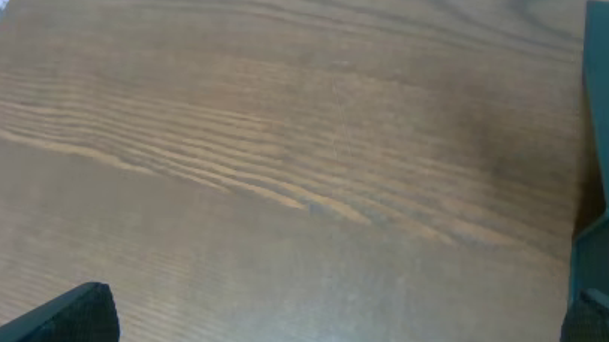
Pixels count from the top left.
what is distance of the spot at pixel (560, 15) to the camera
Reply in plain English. The distance from the camera to the spot at pixel (560, 15) is 45.2 centimeters.
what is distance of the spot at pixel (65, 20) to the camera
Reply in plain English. The distance from the camera to the spot at pixel (65, 20) is 59.0 centimeters.
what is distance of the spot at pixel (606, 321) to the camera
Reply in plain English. The distance from the camera to the spot at pixel (606, 321) is 7.9 centimeters.
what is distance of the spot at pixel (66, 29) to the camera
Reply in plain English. The distance from the camera to the spot at pixel (66, 29) is 58.5 centimeters.
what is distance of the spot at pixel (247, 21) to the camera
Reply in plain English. The distance from the camera to the spot at pixel (247, 21) is 53.1 centimeters.
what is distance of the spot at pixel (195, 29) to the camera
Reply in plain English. The distance from the camera to the spot at pixel (195, 29) is 54.2 centimeters.
